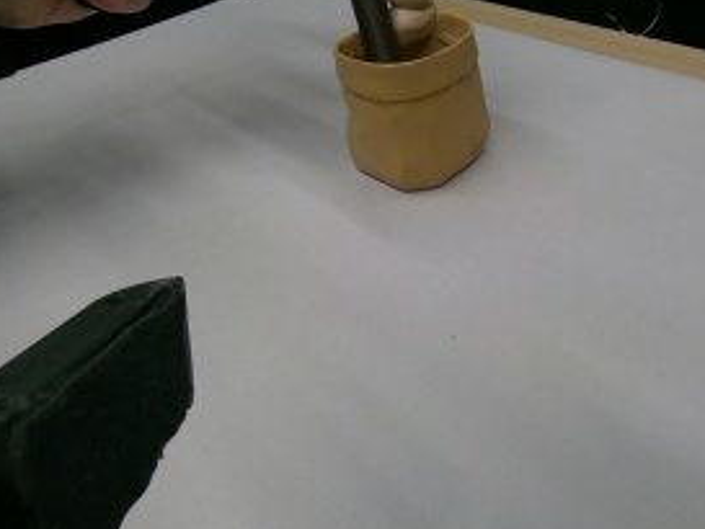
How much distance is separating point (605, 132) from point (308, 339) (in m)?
0.221

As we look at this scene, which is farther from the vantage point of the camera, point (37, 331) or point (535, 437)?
point (37, 331)

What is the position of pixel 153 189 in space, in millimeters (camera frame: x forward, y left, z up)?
(366, 124, 47)

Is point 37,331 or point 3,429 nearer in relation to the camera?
point 3,429

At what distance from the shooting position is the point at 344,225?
306 millimetres

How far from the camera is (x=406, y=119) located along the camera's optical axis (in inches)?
11.37

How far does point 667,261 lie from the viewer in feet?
0.809

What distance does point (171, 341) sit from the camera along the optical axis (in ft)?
0.274

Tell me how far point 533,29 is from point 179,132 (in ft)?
1.060

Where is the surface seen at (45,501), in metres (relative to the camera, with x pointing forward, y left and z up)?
(0.061, 0.031, -0.024)

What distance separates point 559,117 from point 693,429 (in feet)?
0.729

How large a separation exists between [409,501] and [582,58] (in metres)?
0.351

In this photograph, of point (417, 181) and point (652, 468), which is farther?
point (417, 181)

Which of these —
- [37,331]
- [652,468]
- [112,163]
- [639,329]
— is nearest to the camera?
[652,468]

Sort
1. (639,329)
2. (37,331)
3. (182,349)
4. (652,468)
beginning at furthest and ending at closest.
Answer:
(37,331), (639,329), (652,468), (182,349)

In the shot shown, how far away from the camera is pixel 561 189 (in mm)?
296

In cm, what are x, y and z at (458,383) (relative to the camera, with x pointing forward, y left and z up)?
(22.2, -4.3, -4.7)

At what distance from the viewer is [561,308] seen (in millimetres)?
239

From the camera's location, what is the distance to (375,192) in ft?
1.060

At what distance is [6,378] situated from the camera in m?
0.065

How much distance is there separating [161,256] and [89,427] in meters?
0.258

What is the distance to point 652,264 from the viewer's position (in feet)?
0.809

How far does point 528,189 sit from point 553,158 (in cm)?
3.4
